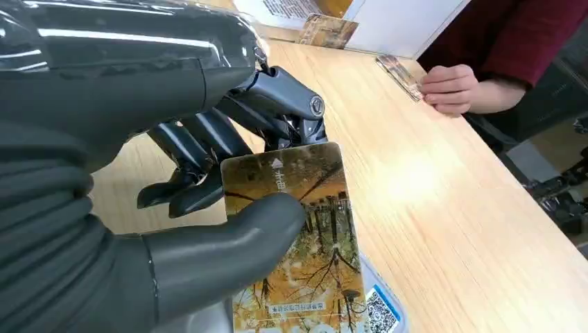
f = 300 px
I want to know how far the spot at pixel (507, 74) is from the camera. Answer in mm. The scene depth at the spot at pixel (507, 74) is 475 millimetres.
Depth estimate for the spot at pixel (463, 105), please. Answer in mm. Relative to the camera, the spot at pixel (463, 105) sits at a depth of 419 millimetres.
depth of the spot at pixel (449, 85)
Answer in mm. In this image, the depth of the spot at pixel (449, 85) is roughly 411 millimetres.
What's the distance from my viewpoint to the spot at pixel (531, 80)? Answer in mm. The spot at pixel (531, 80) is at a depth of 467 millimetres.
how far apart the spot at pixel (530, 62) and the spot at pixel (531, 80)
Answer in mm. Between the spot at pixel (530, 62) and the spot at pixel (531, 80), the distance is 28 millimetres.
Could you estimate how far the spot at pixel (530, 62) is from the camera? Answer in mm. The camera sees the spot at pixel (530, 62) at a depth of 464 millimetres.
